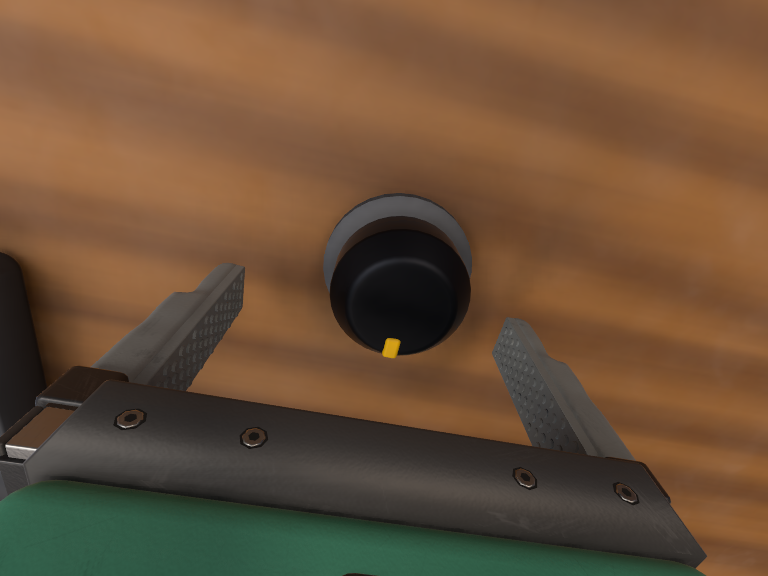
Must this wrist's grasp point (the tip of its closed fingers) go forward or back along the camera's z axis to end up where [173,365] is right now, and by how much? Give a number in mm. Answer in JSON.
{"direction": "back", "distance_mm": 62}

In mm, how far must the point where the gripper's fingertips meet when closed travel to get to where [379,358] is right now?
48

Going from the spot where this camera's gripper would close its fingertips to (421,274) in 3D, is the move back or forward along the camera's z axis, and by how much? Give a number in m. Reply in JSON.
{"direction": "back", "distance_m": 0.029}

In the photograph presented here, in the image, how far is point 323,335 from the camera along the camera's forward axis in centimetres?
19.8

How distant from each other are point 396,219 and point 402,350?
5.1 cm

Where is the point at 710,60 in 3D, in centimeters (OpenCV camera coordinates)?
(12.3, -8.6, 14.5)

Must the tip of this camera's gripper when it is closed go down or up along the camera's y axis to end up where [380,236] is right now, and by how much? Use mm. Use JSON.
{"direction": "up", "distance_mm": 29}

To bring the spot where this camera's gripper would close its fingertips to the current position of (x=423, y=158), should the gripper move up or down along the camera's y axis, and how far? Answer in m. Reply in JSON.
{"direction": "up", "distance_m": 0.064}

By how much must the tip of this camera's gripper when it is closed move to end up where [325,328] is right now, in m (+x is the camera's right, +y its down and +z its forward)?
(-0.026, 0.010, 0.031)

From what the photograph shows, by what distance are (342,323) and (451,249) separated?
5.1 centimetres

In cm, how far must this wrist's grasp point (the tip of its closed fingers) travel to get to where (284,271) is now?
5.0

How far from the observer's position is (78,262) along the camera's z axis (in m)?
0.179

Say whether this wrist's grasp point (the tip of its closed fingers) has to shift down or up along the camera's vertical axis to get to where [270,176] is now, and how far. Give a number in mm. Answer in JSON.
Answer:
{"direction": "up", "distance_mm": 58}

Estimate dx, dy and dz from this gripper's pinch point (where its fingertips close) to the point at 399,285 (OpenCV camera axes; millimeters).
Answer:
(9, -11, -27)

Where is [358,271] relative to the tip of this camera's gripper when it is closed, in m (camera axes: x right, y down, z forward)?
(-0.006, -0.016, -0.027)

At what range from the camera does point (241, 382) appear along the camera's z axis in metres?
0.211

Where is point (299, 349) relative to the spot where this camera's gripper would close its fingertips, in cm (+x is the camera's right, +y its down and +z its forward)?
(-4.1, 2.2, 3.7)

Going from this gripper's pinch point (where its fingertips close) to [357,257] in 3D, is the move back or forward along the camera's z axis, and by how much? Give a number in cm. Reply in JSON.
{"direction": "back", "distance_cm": 2.5}

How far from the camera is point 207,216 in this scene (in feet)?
0.557

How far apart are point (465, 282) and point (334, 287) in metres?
0.050
